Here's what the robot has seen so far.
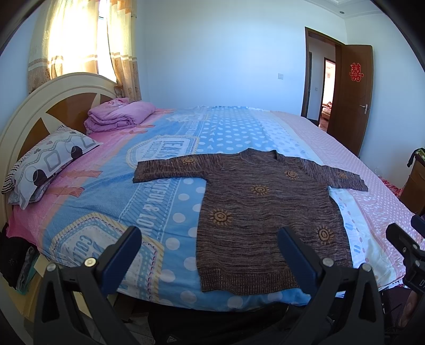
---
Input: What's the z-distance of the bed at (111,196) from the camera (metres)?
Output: approximately 0.42 metres
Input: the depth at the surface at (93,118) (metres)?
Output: approximately 0.95 metres
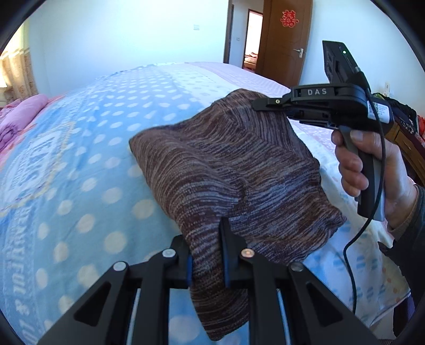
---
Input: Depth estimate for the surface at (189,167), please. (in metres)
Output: approximately 0.13 metres
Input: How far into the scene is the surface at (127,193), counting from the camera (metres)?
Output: approximately 0.20 metres
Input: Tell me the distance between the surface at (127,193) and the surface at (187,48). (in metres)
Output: approximately 2.21 metres
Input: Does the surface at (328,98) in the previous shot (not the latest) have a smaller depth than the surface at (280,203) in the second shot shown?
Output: no
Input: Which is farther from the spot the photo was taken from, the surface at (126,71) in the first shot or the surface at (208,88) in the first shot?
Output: the surface at (208,88) in the first shot
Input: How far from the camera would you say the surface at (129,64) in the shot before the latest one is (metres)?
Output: approximately 1.32 metres
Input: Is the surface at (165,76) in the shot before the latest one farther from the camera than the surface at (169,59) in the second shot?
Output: yes
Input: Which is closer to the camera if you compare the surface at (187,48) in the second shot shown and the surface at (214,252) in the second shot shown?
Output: the surface at (214,252) in the second shot shown
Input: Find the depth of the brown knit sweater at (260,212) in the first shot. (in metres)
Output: approximately 0.38 metres
